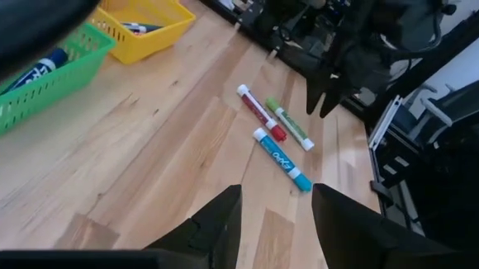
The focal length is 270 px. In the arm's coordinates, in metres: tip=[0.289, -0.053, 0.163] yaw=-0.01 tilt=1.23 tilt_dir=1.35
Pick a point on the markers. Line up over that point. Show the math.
Markers: at (282, 159)
Spot straight below the gripper: below the picture
Error right in the picture ~ 0.124 m
Error up in the picture ~ 0.220 m
Picture right, in the arm's axes = (cos(yaw), sin(yaw)) = (cos(-0.01), sin(-0.01)) = (1.000, -0.010)
Picture up, in the arm's axes = (-sin(yaw), cos(yaw)) = (0.010, 1.000)
Move = error right * picture right + error up * picture up = 0.124 * (1.000, -0.010) + 0.220 * (0.010, 1.000) = (0.126, 0.219) m
Target = tip + move = (0.289, -0.053) + (0.126, 0.219) = (0.415, 0.166) m
Distance to move = sqrt(0.126**2 + 0.219**2) = 0.253 m
Lined up before the move (within 0.02 m)? 0.253 >= 0.02, so no
